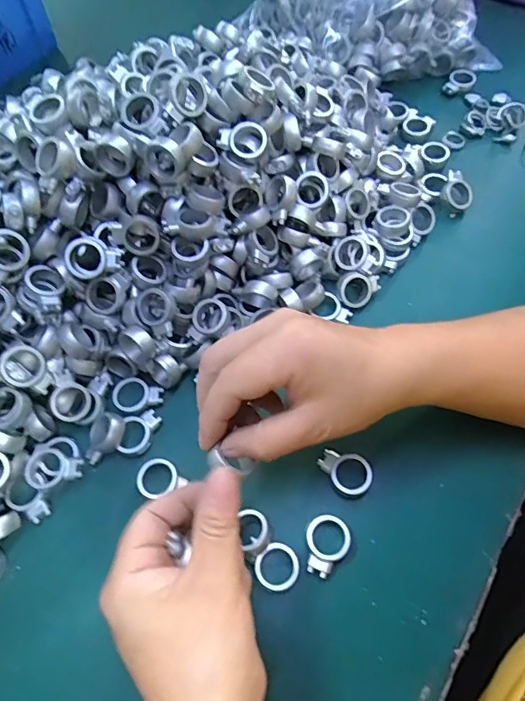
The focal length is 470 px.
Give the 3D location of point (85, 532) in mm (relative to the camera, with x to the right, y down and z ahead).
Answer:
(-112, 115, 296)

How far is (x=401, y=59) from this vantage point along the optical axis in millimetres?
449

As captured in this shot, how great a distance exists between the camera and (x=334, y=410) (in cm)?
23.3

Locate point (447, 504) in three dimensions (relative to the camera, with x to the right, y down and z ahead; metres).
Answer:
(0.117, 0.097, 0.296)

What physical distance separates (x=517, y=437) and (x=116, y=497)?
10.39 inches

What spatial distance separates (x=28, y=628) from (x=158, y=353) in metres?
0.18

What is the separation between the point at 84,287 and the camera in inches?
12.34

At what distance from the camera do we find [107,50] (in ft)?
2.16

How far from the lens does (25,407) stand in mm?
292

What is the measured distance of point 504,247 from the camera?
0.39 m

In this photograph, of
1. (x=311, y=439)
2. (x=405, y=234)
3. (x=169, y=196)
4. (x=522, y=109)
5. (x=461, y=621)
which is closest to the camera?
(x=311, y=439)

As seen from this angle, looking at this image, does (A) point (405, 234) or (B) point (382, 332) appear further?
(A) point (405, 234)

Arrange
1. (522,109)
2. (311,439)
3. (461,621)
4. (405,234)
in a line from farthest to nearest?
(522,109)
(405,234)
(461,621)
(311,439)

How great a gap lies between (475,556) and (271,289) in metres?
0.21

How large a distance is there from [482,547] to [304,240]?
0.23 m

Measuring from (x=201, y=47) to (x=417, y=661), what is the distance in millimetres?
458

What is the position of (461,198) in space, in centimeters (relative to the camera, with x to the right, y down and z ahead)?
(17.0, -12.9, 39.9)

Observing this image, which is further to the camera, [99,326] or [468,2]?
[468,2]

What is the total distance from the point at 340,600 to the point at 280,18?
20.06 inches

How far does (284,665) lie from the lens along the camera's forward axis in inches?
10.10

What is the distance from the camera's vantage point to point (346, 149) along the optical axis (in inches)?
13.75

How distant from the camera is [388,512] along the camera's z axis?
295mm
